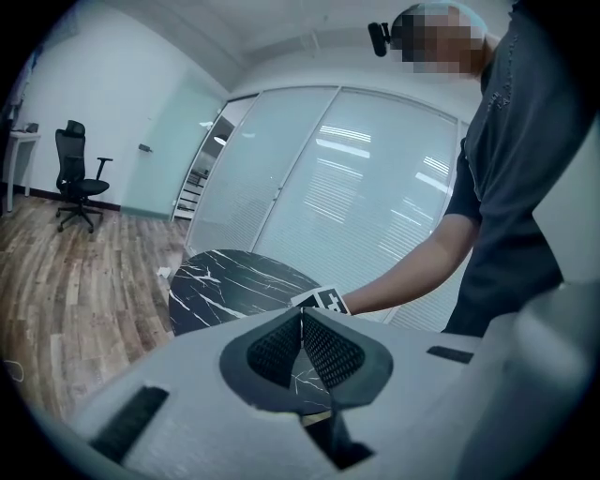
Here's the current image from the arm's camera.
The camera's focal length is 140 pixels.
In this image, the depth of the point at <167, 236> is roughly 1590 mm.
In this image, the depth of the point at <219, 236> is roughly 1344 mm.
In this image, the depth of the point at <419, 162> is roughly 697 mm.
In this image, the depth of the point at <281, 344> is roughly 76 mm.
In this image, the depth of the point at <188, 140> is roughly 1643 mm.
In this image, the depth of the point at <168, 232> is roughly 1694 mm.
